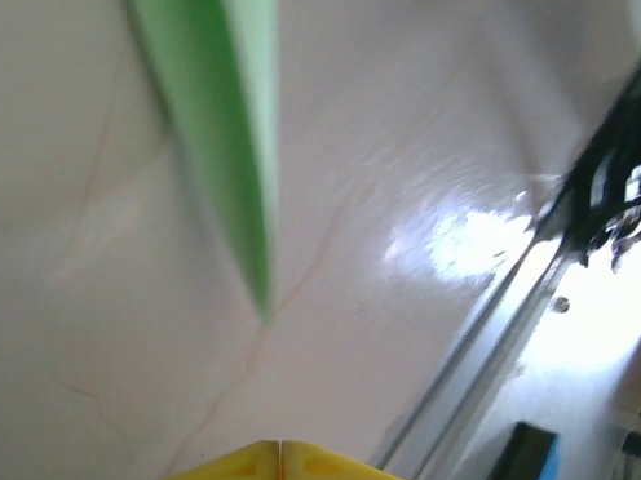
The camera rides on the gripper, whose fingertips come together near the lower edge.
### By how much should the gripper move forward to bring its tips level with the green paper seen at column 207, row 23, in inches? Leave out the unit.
0.9

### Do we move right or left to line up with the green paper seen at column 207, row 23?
left

